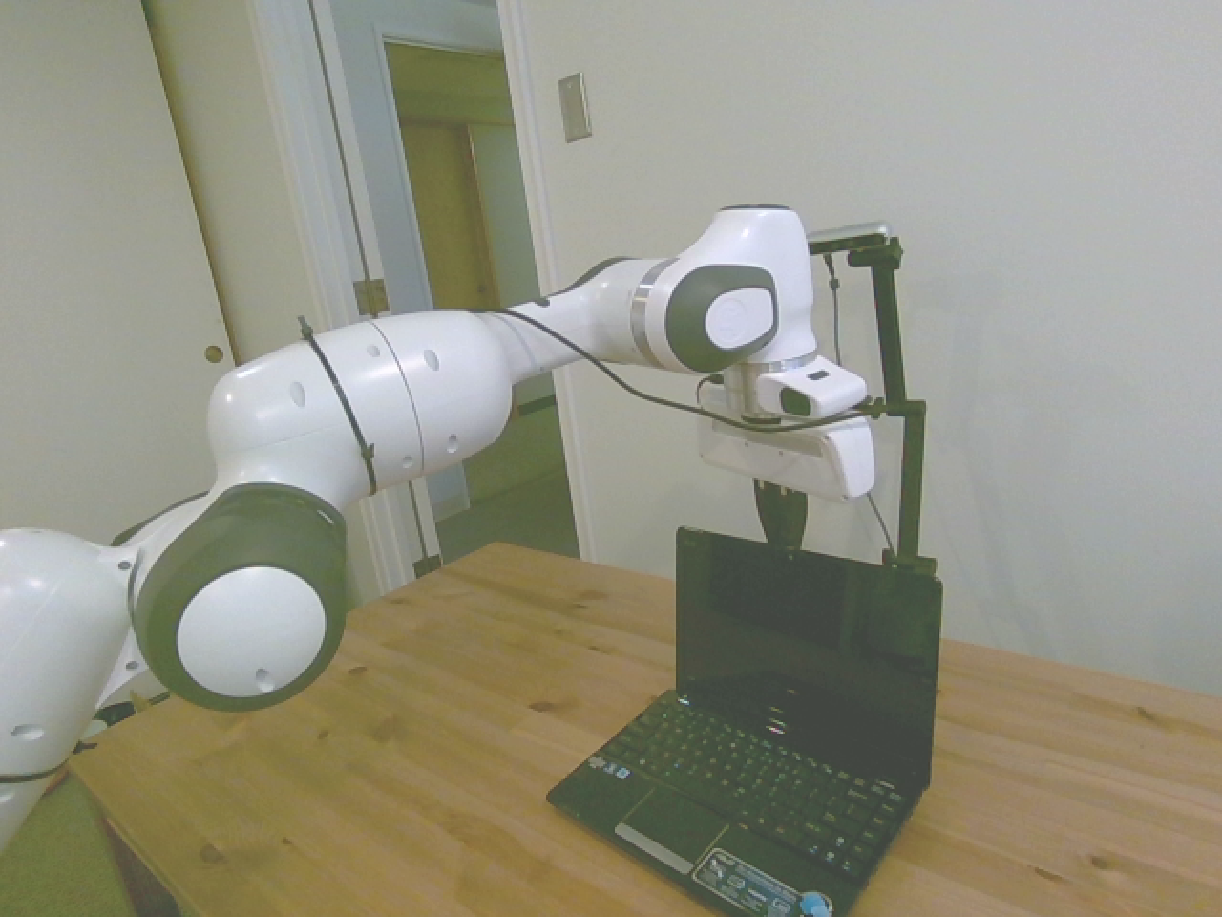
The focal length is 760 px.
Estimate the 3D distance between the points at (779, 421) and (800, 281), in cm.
12.4
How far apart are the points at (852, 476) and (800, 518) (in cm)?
10.8
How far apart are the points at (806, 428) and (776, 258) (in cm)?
14.5
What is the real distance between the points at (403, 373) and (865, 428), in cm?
38.8
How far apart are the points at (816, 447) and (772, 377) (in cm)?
7.4
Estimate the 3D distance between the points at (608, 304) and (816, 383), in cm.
18.9
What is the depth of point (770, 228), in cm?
61.8
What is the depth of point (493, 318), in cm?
59.2
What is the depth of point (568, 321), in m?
0.65
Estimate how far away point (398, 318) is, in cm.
48.3
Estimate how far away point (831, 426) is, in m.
0.63
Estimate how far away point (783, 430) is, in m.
0.69
